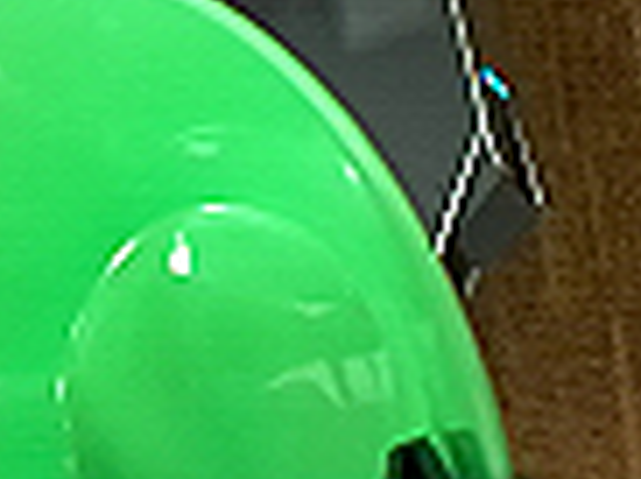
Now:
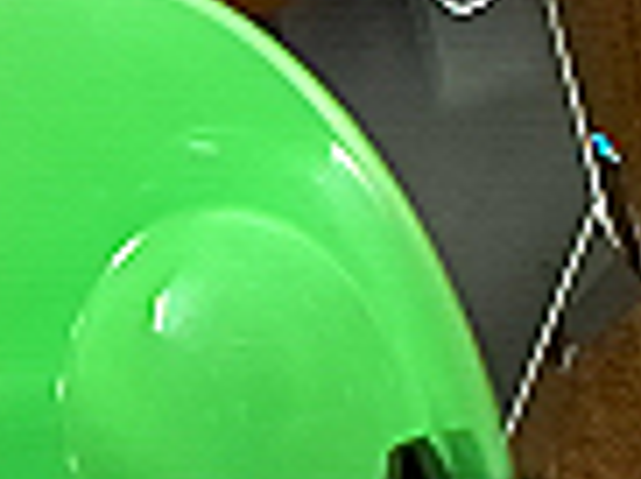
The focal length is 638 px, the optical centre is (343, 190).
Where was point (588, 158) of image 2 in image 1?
[475, 94]
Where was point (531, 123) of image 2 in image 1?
[423, 58]
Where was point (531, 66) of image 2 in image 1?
[424, 4]
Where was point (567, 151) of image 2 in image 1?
[453, 81]
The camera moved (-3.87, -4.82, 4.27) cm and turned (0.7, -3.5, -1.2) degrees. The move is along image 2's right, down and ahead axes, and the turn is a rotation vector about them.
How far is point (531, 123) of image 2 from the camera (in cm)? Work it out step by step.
In image 1: (423, 58)
Lens distortion: small
Without the rotation = (423, 58) rotated by (-0.7, 3.5, 1.2) degrees = (465, 67)
Shift in x = 465 - 531 = -66 px
Pixels from centre = 465 - 343 = 122 px
Depth = (focal length * move right - pixels from centre * move ahead) / shift = (638 * (-3.87) - 122 * 4.27) / (-66) = (-2469.06 - 520.94) / (-66) = -2990 / (-66) = 45.3 cm
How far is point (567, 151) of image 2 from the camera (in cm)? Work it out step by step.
In image 1: (453, 81)
Lens distortion: small
Without the rotation = (453, 81) rotated by (-0.7, 3.5, 1.2) degrees = (496, 90)
Shift in x = 496 - 567 = -71 px
Pixels from centre = 496 - 343 = 153 px
Depth = (focal length * move right - pixels from centre * move ahead) / shift = (638 * (-3.87) - 153 * 4.27) / (-71) = (-2469.06 - 653.31) / (-71) = -3122.37 / (-71) = 44.0 cm
